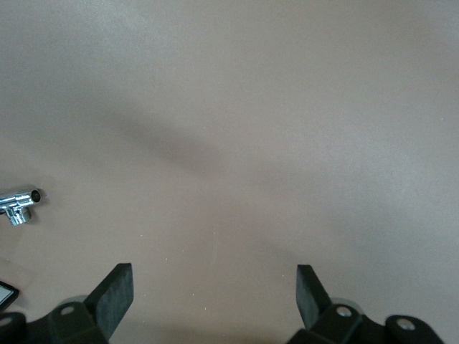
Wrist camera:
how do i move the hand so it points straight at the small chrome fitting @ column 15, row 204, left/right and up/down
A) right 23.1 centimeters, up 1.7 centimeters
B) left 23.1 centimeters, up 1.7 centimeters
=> B) left 23.1 centimeters, up 1.7 centimeters
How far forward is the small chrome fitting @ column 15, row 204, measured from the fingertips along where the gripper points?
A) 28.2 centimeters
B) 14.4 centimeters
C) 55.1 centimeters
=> B) 14.4 centimeters
